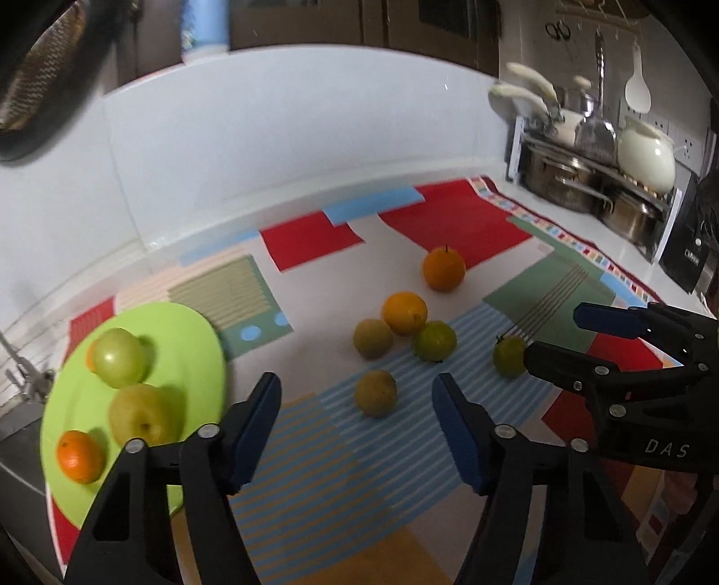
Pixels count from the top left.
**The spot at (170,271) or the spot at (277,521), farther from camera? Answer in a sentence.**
Depth comparison of the spot at (170,271) and the spot at (277,521): the farther is the spot at (170,271).

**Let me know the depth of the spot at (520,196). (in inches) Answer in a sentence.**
From where the picture was taken, the spot at (520,196) is about 18.3 in away.

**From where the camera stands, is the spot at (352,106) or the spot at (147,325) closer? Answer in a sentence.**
Looking at the spot at (352,106) and the spot at (147,325), the camera sits closer to the spot at (147,325).

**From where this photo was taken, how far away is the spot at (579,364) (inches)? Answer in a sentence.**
The estimated depth of the spot at (579,364) from the camera is 3.6 in.

